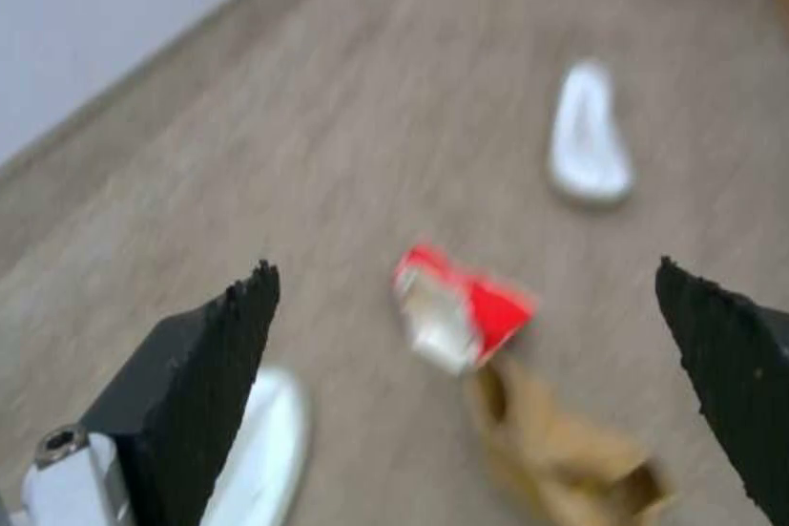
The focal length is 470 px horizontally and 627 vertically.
Tell me if the red-white crushed carton is wider than 30cm. Write 1 for yes and 0 for no.
=> 0
Tell me the distance between the camera and the white slipper at <590, 159>. Round it.
=> 65cm
dist the red-white crushed carton at <462, 312> to the white slipper at <590, 159>? Round it.
=> 30cm
